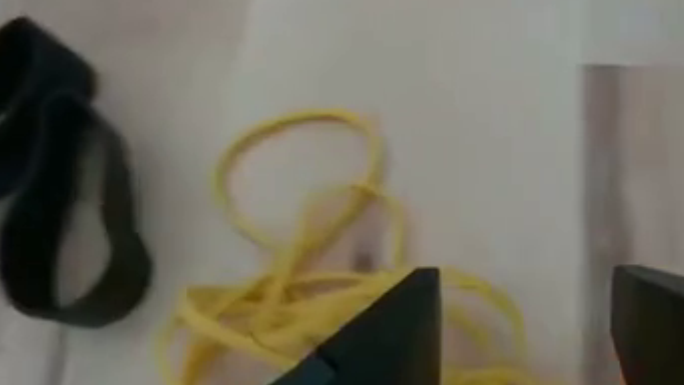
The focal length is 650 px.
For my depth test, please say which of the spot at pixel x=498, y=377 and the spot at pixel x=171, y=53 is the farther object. The spot at pixel x=171, y=53 is the farther one.
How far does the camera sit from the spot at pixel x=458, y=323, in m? It's 0.142 m away.
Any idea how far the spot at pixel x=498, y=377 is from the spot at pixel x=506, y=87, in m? They're about 0.070 m apart.
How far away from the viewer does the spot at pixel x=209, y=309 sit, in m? Depth: 0.154 m.
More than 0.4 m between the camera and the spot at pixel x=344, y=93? No
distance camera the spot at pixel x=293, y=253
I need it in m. Roughly 0.155 m.
